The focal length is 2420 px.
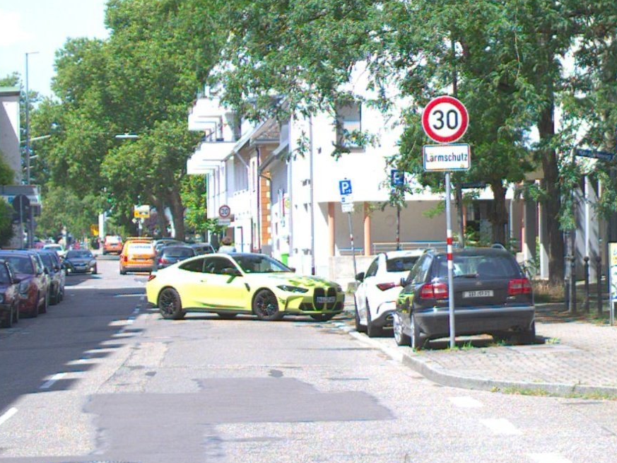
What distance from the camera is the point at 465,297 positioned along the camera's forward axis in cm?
3287

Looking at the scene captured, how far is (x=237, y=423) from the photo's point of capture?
817 inches

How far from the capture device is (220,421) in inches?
825

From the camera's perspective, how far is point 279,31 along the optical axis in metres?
47.7

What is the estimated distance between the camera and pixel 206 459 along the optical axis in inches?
672

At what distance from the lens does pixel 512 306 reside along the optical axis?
3288 cm

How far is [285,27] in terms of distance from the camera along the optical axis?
47.6 m

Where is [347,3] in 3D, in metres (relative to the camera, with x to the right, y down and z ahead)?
(0.68, -3.92, 41.98)

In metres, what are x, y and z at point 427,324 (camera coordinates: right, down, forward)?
(1.77, 1.37, 35.69)

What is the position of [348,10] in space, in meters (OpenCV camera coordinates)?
(0.71, -3.93, 43.67)

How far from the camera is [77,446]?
18861mm

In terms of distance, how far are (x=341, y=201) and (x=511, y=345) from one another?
155 feet

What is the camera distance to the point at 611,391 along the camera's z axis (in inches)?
928
